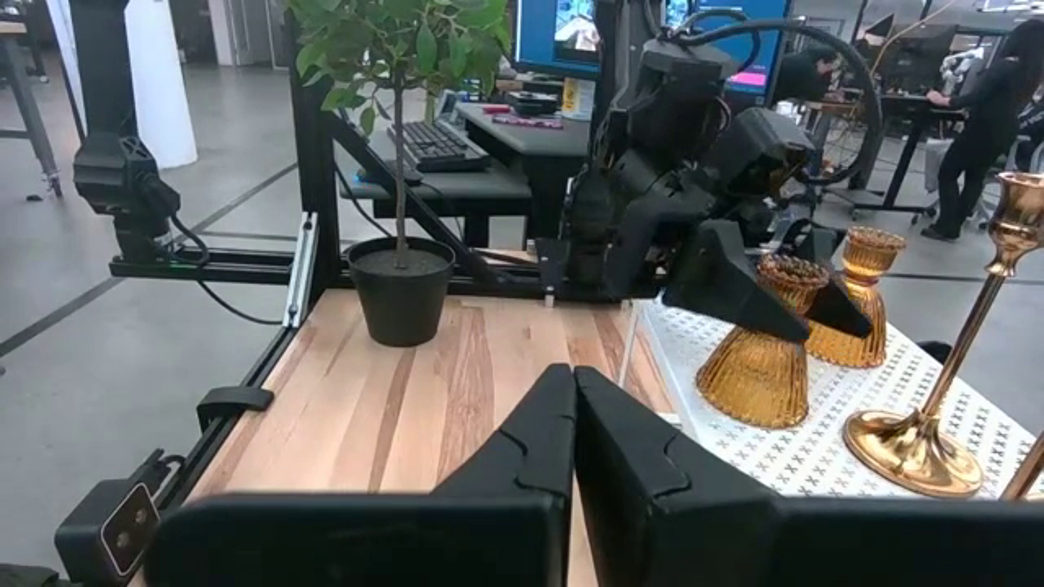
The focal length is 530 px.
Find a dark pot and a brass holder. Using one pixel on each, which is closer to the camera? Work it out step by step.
Dark pot: pixel (400, 292), depth: about 56.5 cm
Brass holder: pixel (901, 445), depth: about 28.6 cm
Comparison: 28.6 < 56.5
Closer: brass holder
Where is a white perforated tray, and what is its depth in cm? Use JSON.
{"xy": [800, 459], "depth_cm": 28.5}
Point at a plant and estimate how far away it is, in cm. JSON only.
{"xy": [397, 46], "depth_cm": 46.5}
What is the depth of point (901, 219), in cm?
434.2
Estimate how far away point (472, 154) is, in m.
1.11
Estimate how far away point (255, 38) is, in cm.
579.3
